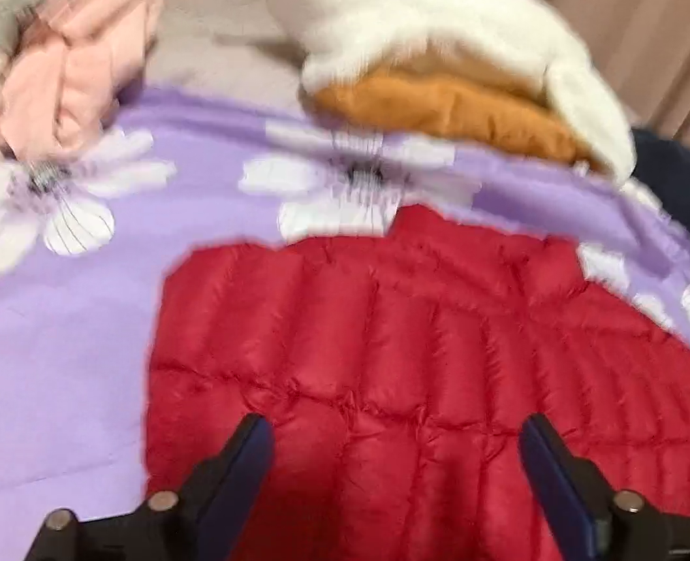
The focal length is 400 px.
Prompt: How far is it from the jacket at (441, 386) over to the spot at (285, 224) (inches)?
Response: 8.0in

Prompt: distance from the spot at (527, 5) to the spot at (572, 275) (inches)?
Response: 13.7in

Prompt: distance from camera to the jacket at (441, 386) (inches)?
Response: 7.2in

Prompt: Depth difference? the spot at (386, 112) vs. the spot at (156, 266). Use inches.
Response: 3.6in

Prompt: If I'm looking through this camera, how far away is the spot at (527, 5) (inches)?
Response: 14.8in

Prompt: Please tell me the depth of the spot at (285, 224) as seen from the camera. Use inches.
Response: 13.1in

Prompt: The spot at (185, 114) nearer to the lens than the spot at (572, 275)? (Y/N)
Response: N

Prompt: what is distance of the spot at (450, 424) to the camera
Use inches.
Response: 6.8in

